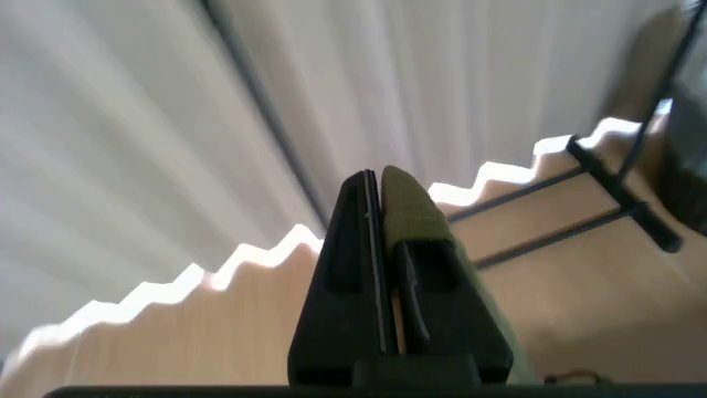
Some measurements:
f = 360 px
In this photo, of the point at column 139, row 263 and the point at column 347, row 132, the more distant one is the point at column 139, row 263.
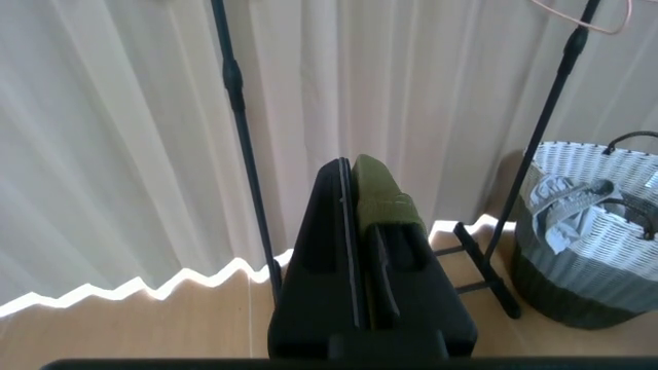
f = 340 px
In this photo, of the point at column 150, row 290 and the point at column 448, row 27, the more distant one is the point at column 150, row 290.
